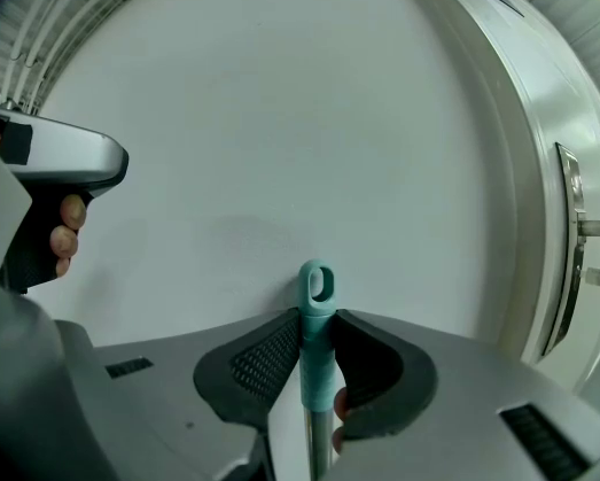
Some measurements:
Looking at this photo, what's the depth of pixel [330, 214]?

11.8 cm.

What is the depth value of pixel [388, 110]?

10.5 cm.

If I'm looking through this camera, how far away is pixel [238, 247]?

12.7 cm.

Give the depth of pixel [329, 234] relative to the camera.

11.9 cm.

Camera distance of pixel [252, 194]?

12.3 cm.

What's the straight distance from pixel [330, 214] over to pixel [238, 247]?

7.2 cm.

